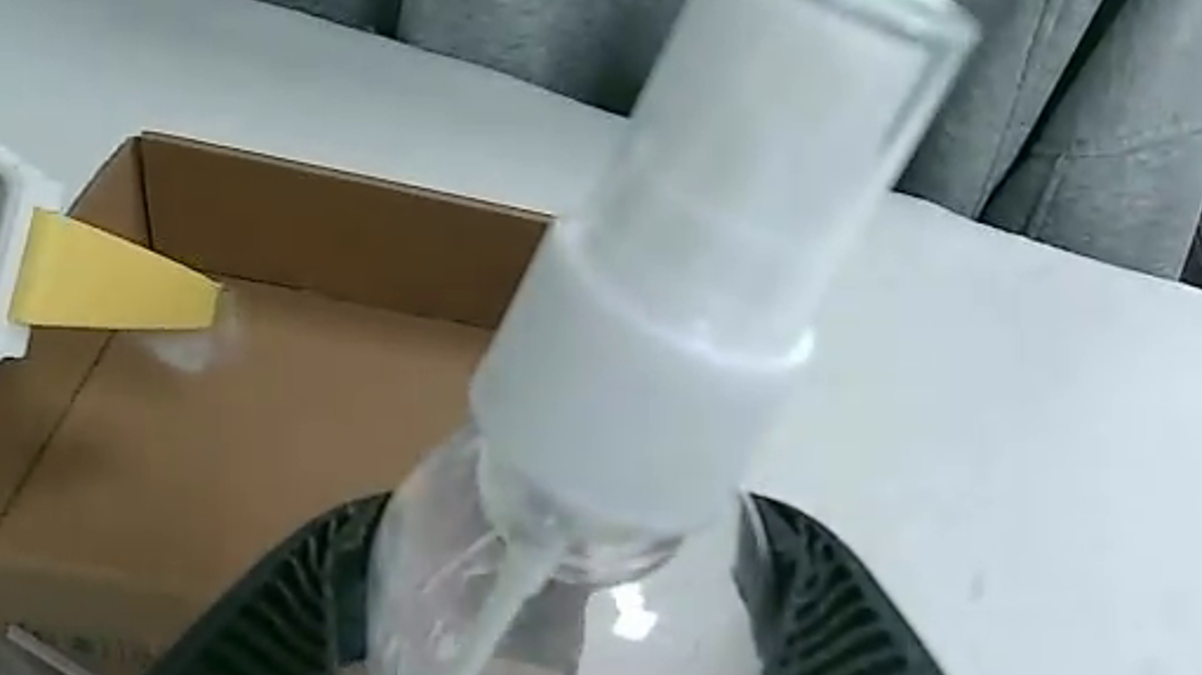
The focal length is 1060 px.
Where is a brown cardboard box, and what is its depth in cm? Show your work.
Pixel: (81, 490)
Endpoints: (31, 629), (368, 179)
Span in the image = sqrt((368 - 31)^2 + (629 - 179)^2) = 562 px
Actual span: about 16.1 cm
Depth = focal length * actual span / span in the image = 1060 * 16.1 / 562 = 30.4 cm
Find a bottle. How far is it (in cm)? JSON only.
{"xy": [568, 556], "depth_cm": 11.1}
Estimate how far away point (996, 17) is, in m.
0.457
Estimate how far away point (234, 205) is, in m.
0.346
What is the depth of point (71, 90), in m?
0.433
